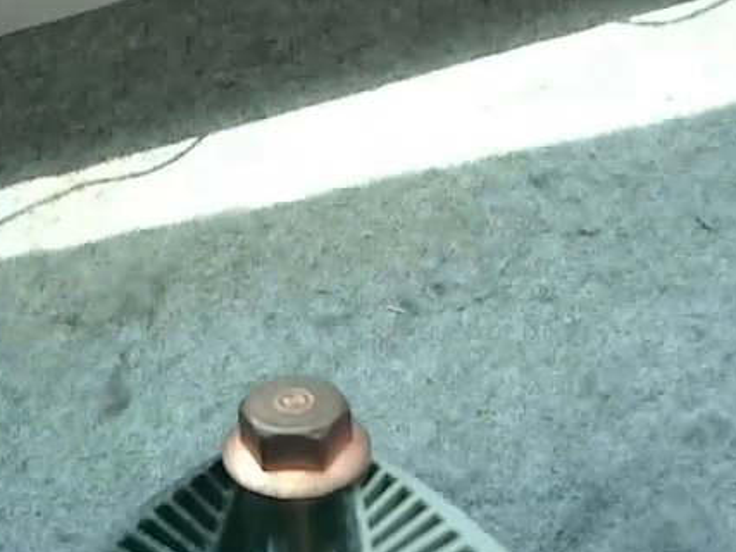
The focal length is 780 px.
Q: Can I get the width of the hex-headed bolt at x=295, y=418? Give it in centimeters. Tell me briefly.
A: To grasp the hex-headed bolt at x=295, y=418, the gripper must open about 1.5 cm.
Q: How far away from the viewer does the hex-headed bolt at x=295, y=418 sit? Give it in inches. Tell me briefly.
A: From where the picture was taken, the hex-headed bolt at x=295, y=418 is about 4.1 in away.
